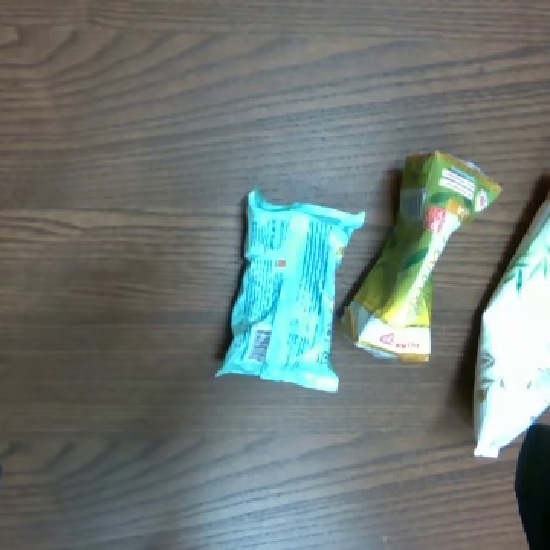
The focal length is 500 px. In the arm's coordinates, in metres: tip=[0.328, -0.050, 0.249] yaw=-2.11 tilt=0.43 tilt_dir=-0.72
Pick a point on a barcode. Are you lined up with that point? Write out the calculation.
Barcode: at (263, 335)
Where the gripper would land: (216, 312)
Error right in the image: about 0.031 m
Error up in the image: about -0.012 m
Image right, in the arm's axes = (cos(yaw), sin(yaw)) = (cos(-2.11), sin(-2.11)) = (-0.513, -0.858)
Image up, in the arm's axes = (-sin(yaw), cos(yaw)) = (0.858, -0.513)
Move = error right * image right + error up * image up = 0.031 * (-0.513, -0.858) + (-0.012) * (0.858, -0.513) = (-0.026, -0.020) m
New position = tip + move = (0.328, -0.050) + (-0.026, -0.020) = (0.302, -0.070) m
Length of the move = sqrt((-0.026)^2 + (-0.020)^2) = 0.033 m
Lined up (within 0.02 m)? 0.033 >= 0.02, so no
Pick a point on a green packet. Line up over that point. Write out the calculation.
Green packet: at (449, 190)
Where the gripper would land: (216, 312)
Error right in the image: about 0.137 m
Error up in the image: about 0.080 m
Image right, in the arm's axes = (cos(yaw), sin(yaw)) = (cos(-2.11), sin(-2.11)) = (-0.513, -0.858)
Image up, in the arm's axes = (-sin(yaw), cos(yaw)) = (0.858, -0.513)
Move = error right * image right + error up * image up = 0.137 * (-0.513, -0.858) + 0.080 * (0.858, -0.513) = (-0.002, -0.159) m
New position = tip + move = (0.328, -0.050) + (-0.002, -0.159) = (0.326, -0.209) m
Length of the move = sqrt((-0.002)^2 + (-0.159)^2) = 0.159 m
Lined up before the move (within 0.02 m)? 0.159 >= 0.02, so no
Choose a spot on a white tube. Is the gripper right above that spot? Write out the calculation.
White tube: at (544, 304)
Where the gripper would land: (216, 312)
Error right in the image: about 0.220 m
Error up in the image: about 0.009 m
Image right, in the arm's axes = (cos(yaw), sin(yaw)) = (cos(-2.11), sin(-2.11)) = (-0.513, -0.858)
Image up, in the arm's axes = (-sin(yaw), cos(yaw)) = (0.858, -0.513)
Move = error right * image right + error up * image up = 0.220 * (-0.513, -0.858) + 0.009 * (0.858, -0.513) = (-0.105, -0.193) m
New position = tip + move = (0.328, -0.050) + (-0.105, -0.193) = (0.223, -0.243) m
Length of the move = sqrt((-0.105)^2 + (-0.193)^2) = 0.220 m
Lined up (within 0.02 m)? 0.220 >= 0.02, so no
